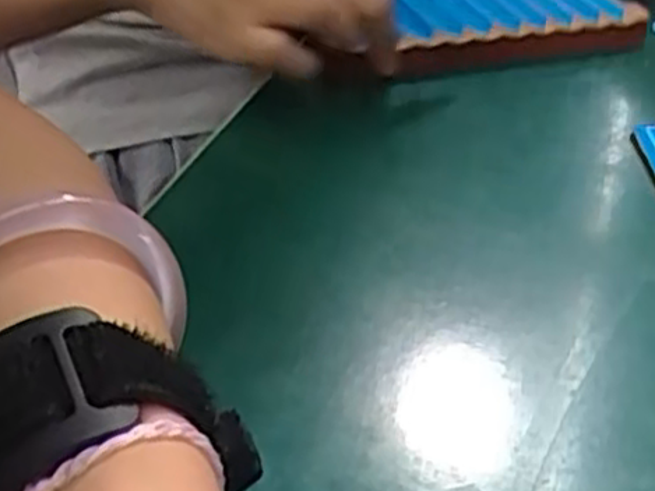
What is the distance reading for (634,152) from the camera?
38.0 centimetres

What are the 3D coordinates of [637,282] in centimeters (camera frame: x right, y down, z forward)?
(10.7, 1.3, 31.1)

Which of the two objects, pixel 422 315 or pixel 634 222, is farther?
pixel 634 222

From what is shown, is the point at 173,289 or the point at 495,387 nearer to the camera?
the point at 173,289

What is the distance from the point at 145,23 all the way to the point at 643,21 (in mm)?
297

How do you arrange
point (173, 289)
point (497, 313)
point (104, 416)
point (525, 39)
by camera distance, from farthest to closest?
1. point (525, 39)
2. point (497, 313)
3. point (173, 289)
4. point (104, 416)

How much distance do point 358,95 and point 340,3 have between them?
5.9 centimetres

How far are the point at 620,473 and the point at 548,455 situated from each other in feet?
0.07

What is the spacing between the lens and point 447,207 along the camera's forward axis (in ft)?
1.13

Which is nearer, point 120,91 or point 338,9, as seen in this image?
point 338,9

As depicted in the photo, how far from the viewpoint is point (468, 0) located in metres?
0.42

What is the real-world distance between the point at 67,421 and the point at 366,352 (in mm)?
121

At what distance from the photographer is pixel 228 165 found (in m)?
0.42

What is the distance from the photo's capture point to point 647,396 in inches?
10.66

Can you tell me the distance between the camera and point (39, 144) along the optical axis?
0.28m

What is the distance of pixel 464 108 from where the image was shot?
39.6 cm

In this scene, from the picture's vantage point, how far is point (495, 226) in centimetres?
33.6

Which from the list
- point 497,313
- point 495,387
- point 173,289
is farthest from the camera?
point 497,313

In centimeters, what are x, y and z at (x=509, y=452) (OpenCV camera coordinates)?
(5.0, 5.7, 25.0)

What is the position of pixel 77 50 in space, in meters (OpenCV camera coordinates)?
(-0.158, -0.124, 0.600)

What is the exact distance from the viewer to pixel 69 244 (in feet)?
0.74

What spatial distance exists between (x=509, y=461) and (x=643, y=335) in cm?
7.4

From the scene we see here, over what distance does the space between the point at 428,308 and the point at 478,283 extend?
23 millimetres
